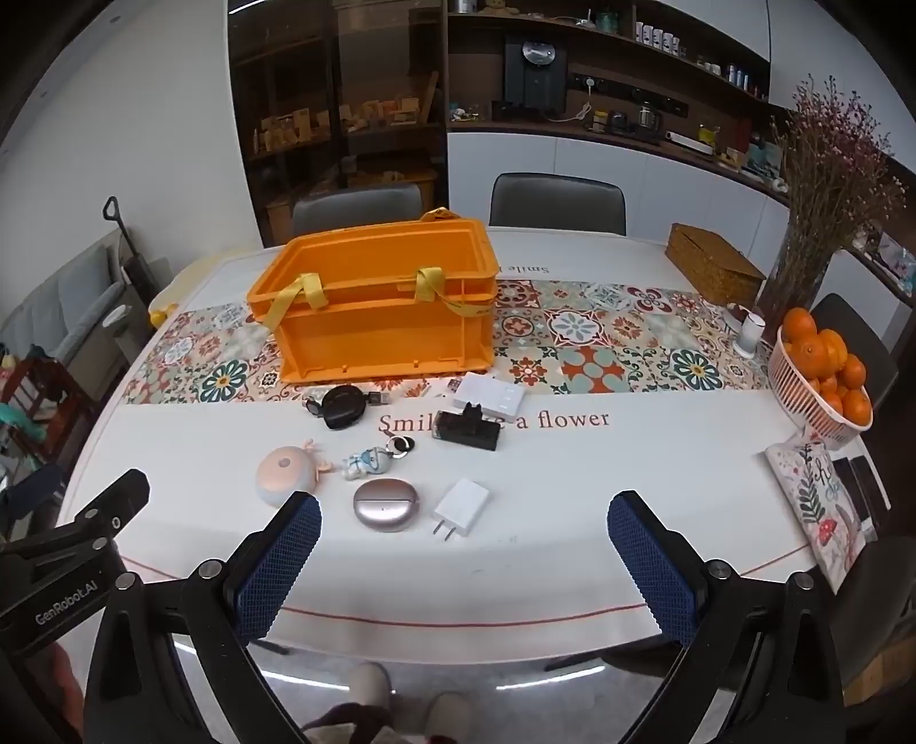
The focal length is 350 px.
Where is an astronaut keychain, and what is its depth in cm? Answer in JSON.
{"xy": [373, 460], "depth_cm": 34.2}
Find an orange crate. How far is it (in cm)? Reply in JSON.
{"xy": [373, 329], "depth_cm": 40.6}
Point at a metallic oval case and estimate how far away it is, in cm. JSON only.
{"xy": [386, 505], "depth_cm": 30.4}
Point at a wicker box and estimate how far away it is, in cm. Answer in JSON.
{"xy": [704, 257], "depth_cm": 59.2}
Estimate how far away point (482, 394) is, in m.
0.411
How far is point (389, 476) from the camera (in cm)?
35.5
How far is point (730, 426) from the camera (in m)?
0.387
